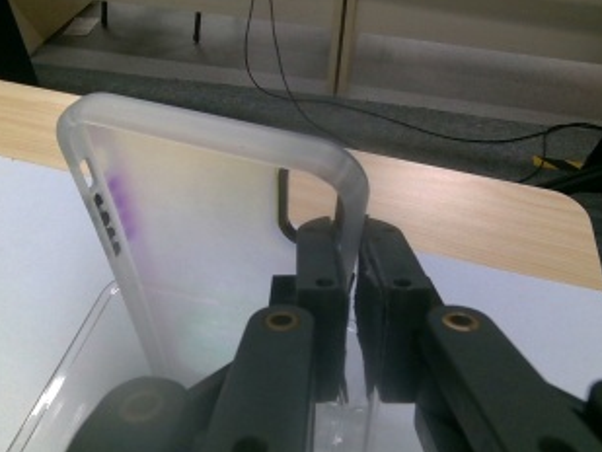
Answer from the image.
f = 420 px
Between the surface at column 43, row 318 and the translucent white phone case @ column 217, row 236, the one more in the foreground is the translucent white phone case @ column 217, row 236.
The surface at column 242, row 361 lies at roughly 6 centimeters from the camera.
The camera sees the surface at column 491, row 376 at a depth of 6 centimeters.
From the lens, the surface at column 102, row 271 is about 24 centimeters away.
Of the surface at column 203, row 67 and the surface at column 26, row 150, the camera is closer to the surface at column 26, row 150.
